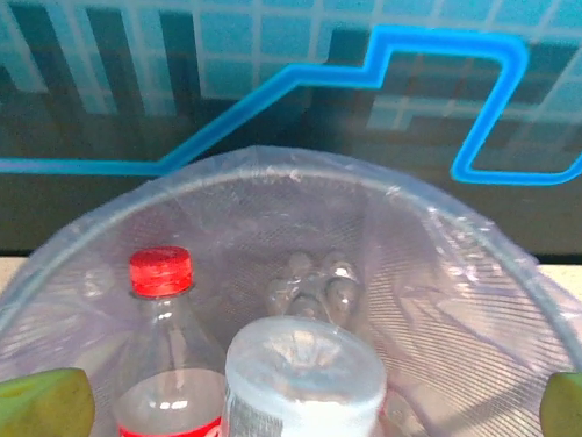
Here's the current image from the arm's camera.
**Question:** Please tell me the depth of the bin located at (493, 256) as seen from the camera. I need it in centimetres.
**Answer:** about 21.3 cm

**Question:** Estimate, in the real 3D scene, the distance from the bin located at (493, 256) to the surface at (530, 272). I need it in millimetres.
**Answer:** about 18 mm

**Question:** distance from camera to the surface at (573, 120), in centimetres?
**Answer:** about 36.3 cm

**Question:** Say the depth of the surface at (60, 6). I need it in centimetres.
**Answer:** about 27.7 cm

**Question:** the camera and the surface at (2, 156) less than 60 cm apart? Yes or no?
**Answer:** yes

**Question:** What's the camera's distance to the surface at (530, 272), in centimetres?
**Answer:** about 20.5 cm

